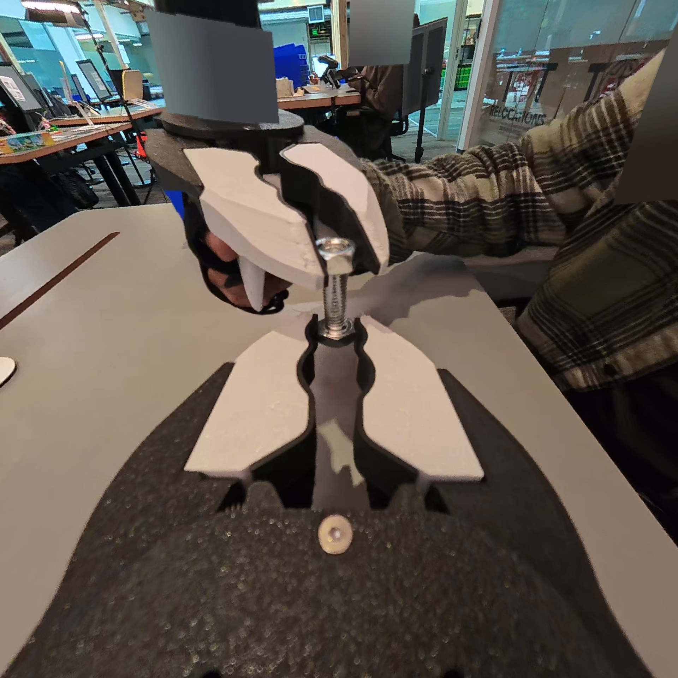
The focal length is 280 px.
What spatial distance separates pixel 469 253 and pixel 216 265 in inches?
11.84

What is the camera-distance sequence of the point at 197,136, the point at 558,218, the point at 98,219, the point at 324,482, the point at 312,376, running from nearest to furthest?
the point at 312,376 → the point at 197,136 → the point at 324,482 → the point at 558,218 → the point at 98,219

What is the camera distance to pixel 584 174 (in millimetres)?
270

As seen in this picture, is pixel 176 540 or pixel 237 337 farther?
pixel 237 337

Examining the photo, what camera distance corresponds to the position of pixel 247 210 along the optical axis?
0.314ft

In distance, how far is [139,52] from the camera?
4896 mm

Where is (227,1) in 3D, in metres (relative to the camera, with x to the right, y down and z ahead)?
(-0.051, -0.155, 0.130)

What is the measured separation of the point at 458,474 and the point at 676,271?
0.952 ft

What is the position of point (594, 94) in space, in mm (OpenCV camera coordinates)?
(1997, -1912, 2220)

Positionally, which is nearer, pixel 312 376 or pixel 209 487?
pixel 209 487

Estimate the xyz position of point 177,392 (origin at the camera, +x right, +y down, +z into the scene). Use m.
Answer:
(-0.146, 0.048, 0.257)

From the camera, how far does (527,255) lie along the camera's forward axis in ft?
1.570

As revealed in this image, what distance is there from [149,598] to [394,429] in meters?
0.055

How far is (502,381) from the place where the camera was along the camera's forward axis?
0.242 meters

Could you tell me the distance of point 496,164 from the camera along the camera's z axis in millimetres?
295

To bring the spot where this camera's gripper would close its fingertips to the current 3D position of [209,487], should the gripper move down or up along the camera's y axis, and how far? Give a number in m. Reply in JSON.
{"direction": "down", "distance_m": 0.041}

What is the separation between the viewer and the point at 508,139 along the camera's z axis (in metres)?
3.123

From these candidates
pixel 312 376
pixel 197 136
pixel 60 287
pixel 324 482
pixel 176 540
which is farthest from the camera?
pixel 60 287

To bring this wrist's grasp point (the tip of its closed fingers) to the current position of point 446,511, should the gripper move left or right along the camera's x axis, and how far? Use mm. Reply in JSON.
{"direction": "right", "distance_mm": 23}

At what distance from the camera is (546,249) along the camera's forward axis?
0.479 metres

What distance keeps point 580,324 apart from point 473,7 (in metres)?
5.528

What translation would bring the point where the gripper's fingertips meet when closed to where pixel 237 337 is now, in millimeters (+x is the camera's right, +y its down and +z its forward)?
(-108, 8, 162)

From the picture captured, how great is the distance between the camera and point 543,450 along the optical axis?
7.84 inches

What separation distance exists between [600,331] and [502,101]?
166.20 inches

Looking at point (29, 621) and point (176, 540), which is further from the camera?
point (29, 621)

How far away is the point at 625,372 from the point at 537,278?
212mm

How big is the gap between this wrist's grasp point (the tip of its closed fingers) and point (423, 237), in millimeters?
205
